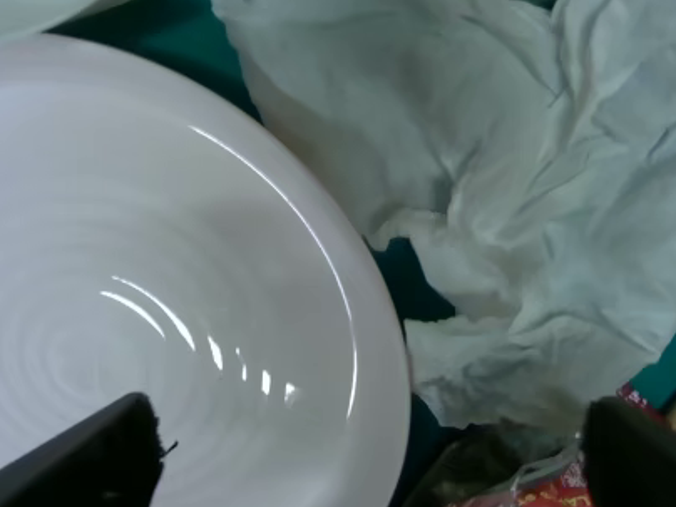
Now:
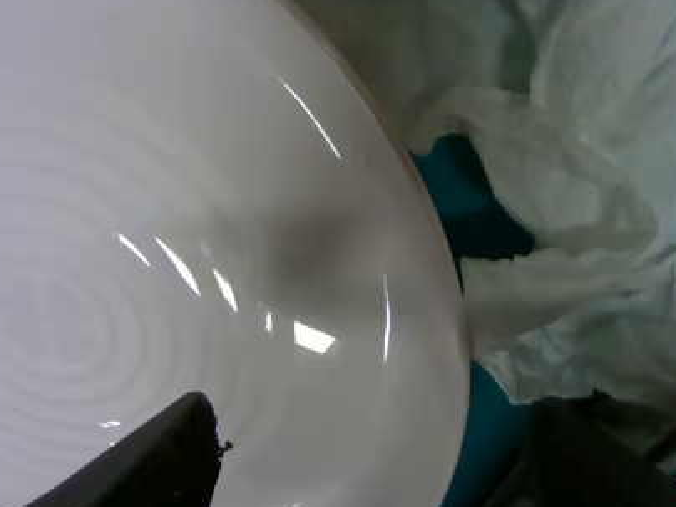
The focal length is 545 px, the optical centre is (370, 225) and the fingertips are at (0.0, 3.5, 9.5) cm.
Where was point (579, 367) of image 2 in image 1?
[491, 401]
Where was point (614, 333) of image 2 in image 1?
[516, 377]
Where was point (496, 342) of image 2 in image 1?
[429, 379]
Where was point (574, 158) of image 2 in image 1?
[475, 257]
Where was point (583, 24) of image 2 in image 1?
[478, 179]
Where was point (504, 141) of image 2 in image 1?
[432, 244]
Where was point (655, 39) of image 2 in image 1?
[522, 189]
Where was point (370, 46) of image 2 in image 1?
[348, 181]
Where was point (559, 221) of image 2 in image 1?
[468, 298]
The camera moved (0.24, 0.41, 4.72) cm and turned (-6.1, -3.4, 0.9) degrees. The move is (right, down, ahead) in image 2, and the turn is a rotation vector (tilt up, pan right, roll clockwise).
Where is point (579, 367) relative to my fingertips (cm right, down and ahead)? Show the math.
Same point in image 1: (491, 401)
Lens distortion: small
With the camera's turn undone = (491, 401) rotated by (6.1, 3.4, -0.9) degrees = (524, 339)
Disparity in x = 524 - 579 = -55 px
Pixels from centre = 524 - 370 = 154 px
Depth = (focal length · move right - pixels from centre · move ahead) / disparity = (545 · 0.24 - 154 · 4.72) / (-55) = (130.8 - 726.88) / (-55) = -596.08 / (-55) = 10.8 cm
Right of the camera = (x - centre x) · depth / focal length = (579 - 370) · 10.8 / 545 = 4.1 cm
Down from the camera = (y - centre y) · depth / focal length = (367 - 225) · 10.8 / 545 = 2.8 cm
Offset = (right, down, depth) - fingertips = (4.1, 2.8, 10.8) - (0.0, 3.5, 9.5) = (4.1, -0.7, 1.3) cm
Between the fingers? no
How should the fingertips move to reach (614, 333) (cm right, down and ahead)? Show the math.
Same point in image 1: (516, 377)
Lens distortion: small
With the camera's turn undone = (516, 377) rotated by (6.1, 3.4, -0.9) degrees = (549, 316)
Disparity in x = 549 - 614 = -65 px
Pixels from centre = 549 - 370 = 179 px
Depth = (focal length · move right - pixels from centre · move ahead) / disparity = (545 · 0.24 - 179 · 4.72) / (-65) = (130.8 - 844.88) / (-65) = -714.08 / (-65) = 11.0 cm
Right of the camera = (x - centre x) · depth / focal length = (614 - 370) · 11.0 / 545 = 4.9 cm
Down from the camera = (y - centre y) · depth / focal length = (333 - 225) · 11.0 / 545 = 2.2 cm
Offset = (right, down, depth) - fingertips = (4.9, 2.2, 11.0) - (0.0, 3.5, 9.5) = (4.9, -1.3, 1.5) cm
Between the fingers? no
